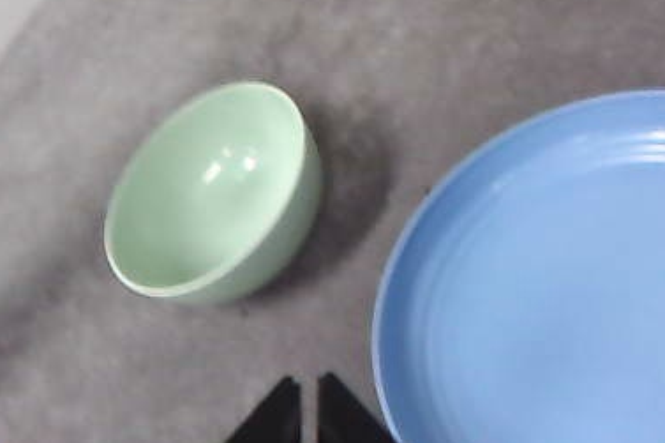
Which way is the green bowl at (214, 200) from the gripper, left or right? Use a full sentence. With the gripper as reference, the green bowl at (214, 200) sits to the left.
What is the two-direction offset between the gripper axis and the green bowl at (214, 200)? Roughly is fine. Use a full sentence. In the end effector's frame, pointing the fingers straight at the green bowl at (214, 200) calls for a shift of 57 millimeters to the left and 101 millimeters down.
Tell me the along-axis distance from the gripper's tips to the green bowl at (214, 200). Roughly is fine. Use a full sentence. The approach depth from the fingertips to the green bowl at (214, 200) is about 362 millimeters.
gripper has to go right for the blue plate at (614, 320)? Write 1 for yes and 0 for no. 1
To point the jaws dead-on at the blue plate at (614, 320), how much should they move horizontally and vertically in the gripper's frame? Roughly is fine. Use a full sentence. To line the gripper up with the blue plate at (614, 320) in its own frame, it should move 125 millimeters to the right and 87 millimeters down.
